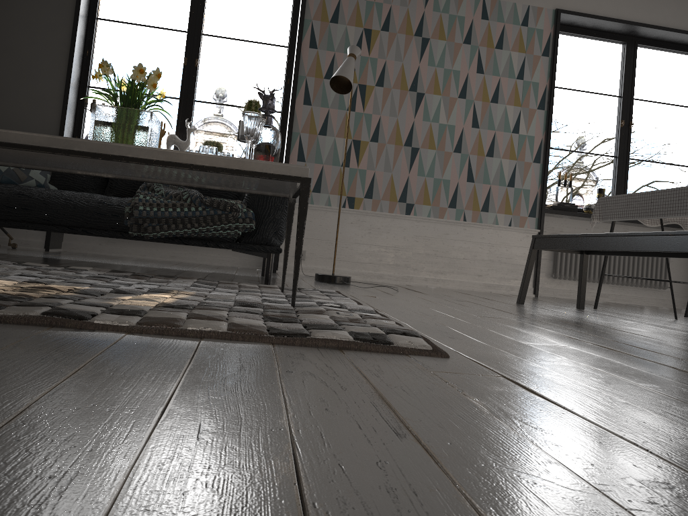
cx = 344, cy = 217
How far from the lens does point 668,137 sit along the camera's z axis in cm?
4000

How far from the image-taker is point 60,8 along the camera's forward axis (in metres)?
4.78

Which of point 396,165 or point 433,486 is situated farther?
point 396,165

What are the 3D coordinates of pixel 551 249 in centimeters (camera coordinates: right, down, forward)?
(127, 20, 363)

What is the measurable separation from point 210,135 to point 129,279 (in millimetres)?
33956

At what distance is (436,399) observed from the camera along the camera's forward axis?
0.96 meters

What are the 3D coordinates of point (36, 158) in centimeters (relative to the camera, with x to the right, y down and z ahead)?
(-115, -22, 223)

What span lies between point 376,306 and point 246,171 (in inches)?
35.9

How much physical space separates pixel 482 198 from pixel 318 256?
1.54 meters

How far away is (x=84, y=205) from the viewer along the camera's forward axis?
3.14 metres

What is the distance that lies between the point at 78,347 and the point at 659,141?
1762 inches

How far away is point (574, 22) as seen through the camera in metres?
5.59

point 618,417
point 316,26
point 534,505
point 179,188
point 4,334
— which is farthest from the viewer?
point 316,26

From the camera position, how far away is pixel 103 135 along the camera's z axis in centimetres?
222

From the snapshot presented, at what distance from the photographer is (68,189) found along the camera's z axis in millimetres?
3664

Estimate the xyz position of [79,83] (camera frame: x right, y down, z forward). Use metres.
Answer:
(-2.21, -1.12, 4.96)

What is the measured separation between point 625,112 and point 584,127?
3619 cm

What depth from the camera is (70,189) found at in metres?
3.66

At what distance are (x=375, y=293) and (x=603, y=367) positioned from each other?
6.81ft

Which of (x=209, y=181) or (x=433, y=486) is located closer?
(x=433, y=486)

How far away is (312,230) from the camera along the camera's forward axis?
501 centimetres

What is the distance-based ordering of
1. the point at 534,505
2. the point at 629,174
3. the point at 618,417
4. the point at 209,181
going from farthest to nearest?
1. the point at 629,174
2. the point at 209,181
3. the point at 618,417
4. the point at 534,505

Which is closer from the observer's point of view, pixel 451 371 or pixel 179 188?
pixel 451 371
